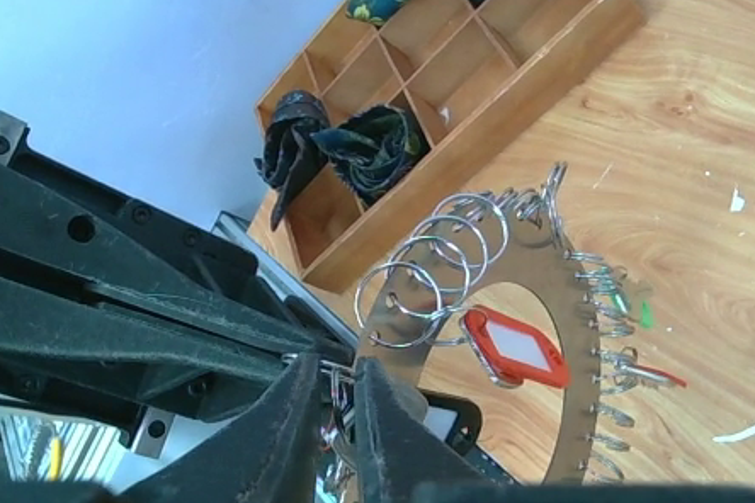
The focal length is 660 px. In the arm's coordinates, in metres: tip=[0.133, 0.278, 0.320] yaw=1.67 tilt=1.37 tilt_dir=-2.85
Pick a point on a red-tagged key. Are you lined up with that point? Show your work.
Red-tagged key: pixel (516, 350)
Where the gripper would land if lowered straight down: (468, 411)
Gap right in the image ≈ 0.015 m
Gap up in the image ≈ 0.015 m
Image right, in the arm's axes = (cos(yaw), sin(yaw)) = (cos(1.67), sin(1.67)) = (-0.099, 0.995)
Image up, in the arm's axes = (-sin(yaw), cos(yaw)) = (-0.995, -0.099)
Move = gap right · image right + gap up · image up = 0.015 · (-0.099, 0.995) + 0.015 · (-0.995, -0.099) = (-0.016, 0.013) m
Goal = tip + move = (0.133, 0.278) + (-0.016, 0.013) = (0.117, 0.291) m
Length of the move = √((-0.016)² + 0.013²) = 0.021 m
Lined up (within 0.02 m)? 0.021 ≥ 0.02, so no
